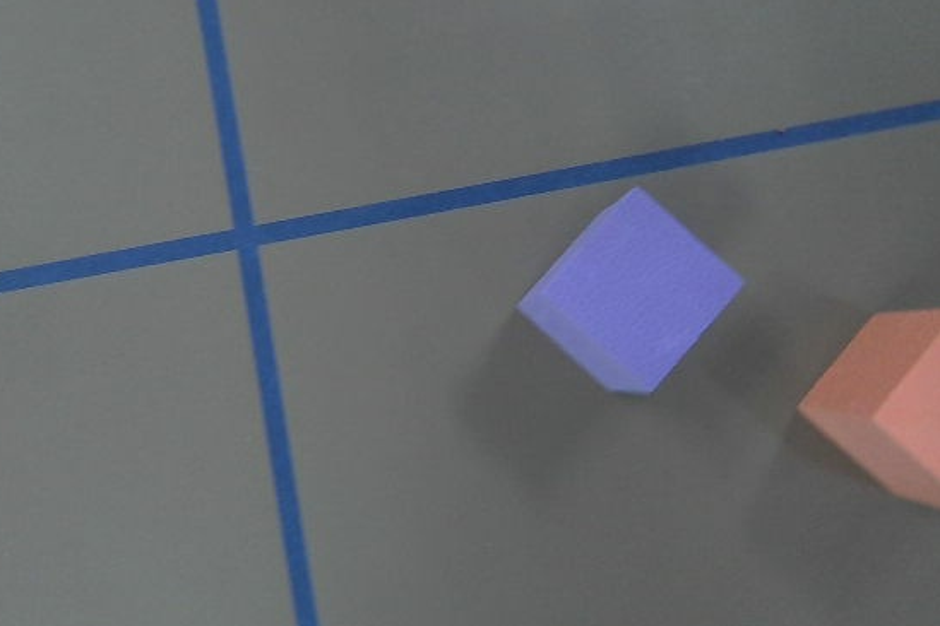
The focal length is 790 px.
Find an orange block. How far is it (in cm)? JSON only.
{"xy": [886, 402], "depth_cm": 32.4}
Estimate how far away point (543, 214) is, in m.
0.39
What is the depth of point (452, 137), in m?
0.39
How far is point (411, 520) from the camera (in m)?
0.37
